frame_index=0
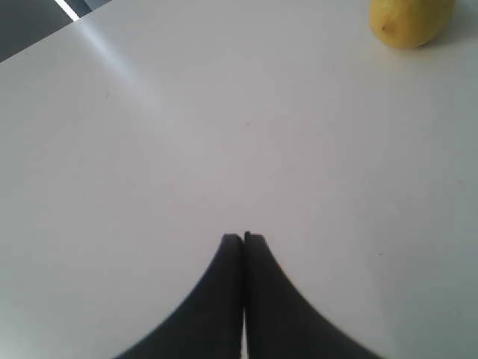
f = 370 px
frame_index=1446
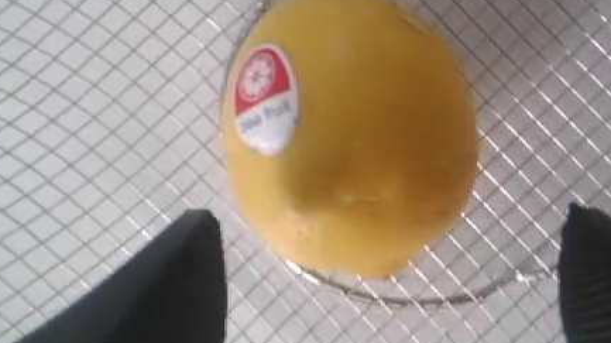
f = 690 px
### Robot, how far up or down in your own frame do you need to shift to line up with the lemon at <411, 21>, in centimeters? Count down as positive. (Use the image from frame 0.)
-7.3

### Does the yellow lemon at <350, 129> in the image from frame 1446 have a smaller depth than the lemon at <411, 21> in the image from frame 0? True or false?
true

